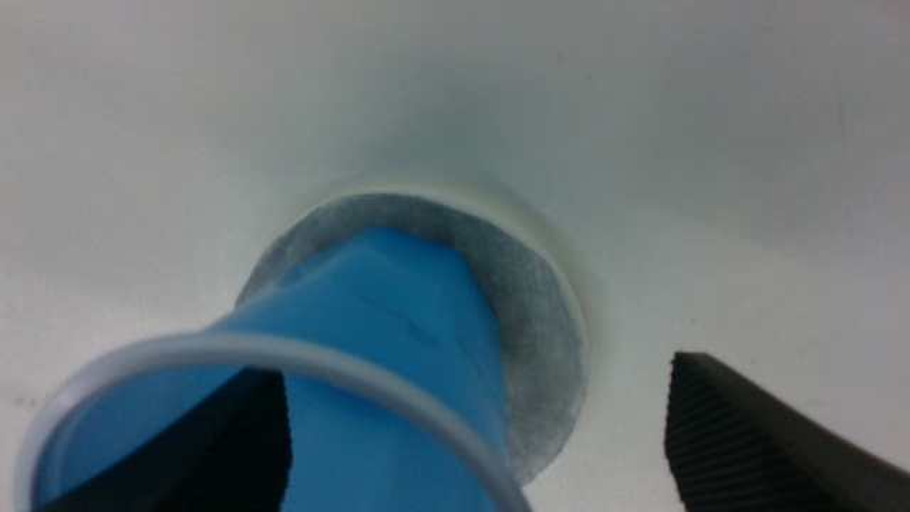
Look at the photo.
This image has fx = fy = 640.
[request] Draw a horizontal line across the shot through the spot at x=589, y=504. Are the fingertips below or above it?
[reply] Above.
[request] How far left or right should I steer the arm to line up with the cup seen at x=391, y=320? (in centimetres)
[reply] 2.0 cm to the left.
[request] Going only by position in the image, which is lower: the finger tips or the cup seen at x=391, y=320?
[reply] The finger tips.
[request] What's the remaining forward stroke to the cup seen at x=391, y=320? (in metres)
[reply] About 0.026 m.
